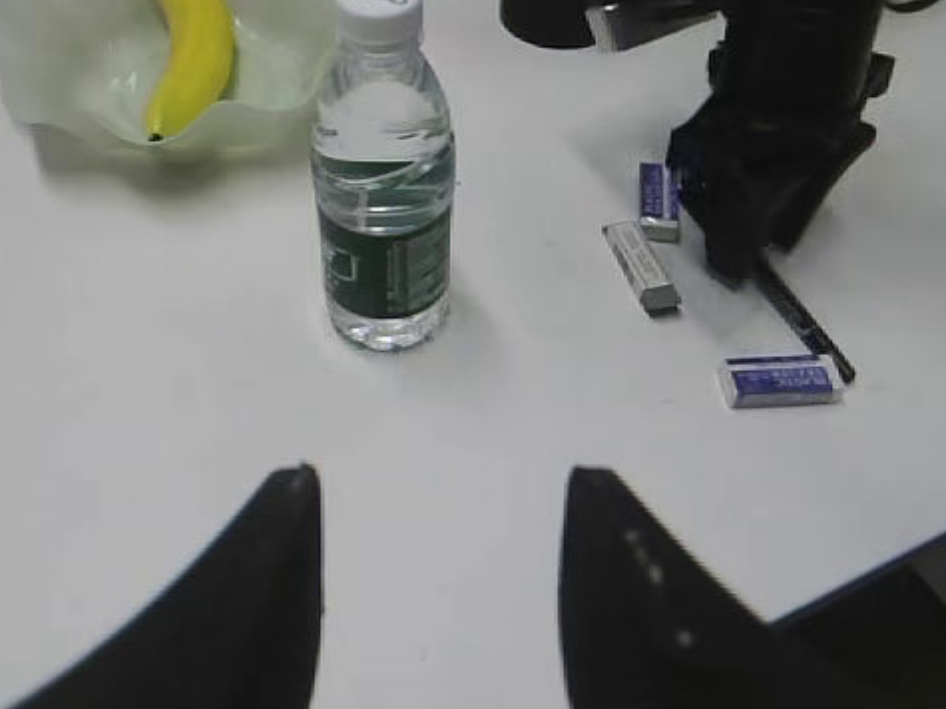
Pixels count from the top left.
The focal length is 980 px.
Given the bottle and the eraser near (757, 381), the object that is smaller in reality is the eraser.
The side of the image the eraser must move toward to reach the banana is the left.
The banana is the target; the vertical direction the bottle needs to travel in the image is up.
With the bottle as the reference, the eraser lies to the right in the picture.
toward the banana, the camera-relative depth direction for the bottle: farther
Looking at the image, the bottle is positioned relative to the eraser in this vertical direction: up.
